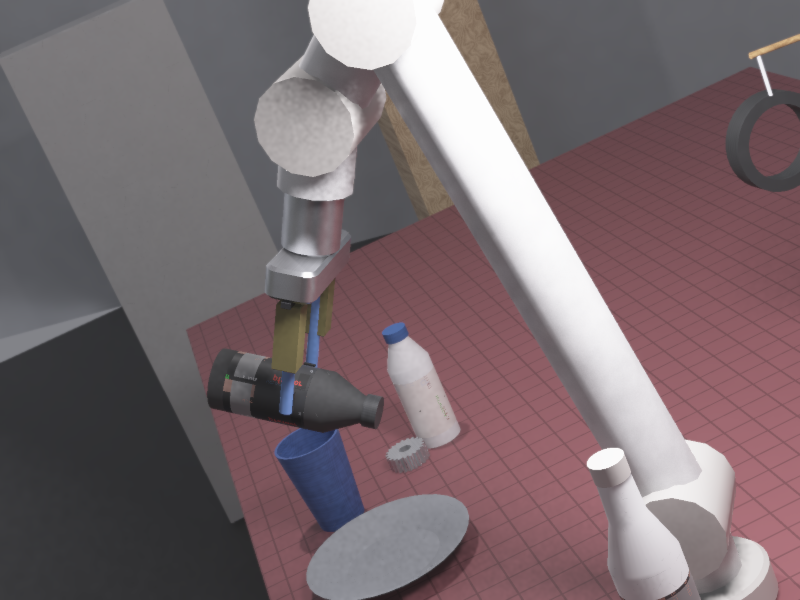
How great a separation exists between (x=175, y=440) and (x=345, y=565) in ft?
9.530

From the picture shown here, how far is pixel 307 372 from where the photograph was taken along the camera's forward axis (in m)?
1.343

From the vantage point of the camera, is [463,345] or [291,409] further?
[463,345]

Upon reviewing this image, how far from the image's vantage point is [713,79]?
489.3cm

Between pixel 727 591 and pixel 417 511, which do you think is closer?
pixel 727 591

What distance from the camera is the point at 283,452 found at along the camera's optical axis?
1.747m

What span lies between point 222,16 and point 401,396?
3710 mm

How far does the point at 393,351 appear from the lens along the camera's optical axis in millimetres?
1807

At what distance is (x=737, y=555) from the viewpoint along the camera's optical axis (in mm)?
1307

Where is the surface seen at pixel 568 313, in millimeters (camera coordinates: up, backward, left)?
(-11, -1214, -137)

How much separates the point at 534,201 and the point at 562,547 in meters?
0.465

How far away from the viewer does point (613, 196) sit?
7.898 ft

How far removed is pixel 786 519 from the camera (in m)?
1.411

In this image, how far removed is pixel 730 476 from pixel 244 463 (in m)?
0.869

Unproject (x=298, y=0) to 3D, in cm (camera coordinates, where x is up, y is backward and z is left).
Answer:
(103.9, -519.2, 35.2)

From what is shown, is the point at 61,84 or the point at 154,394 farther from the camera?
the point at 154,394

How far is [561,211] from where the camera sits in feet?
8.003
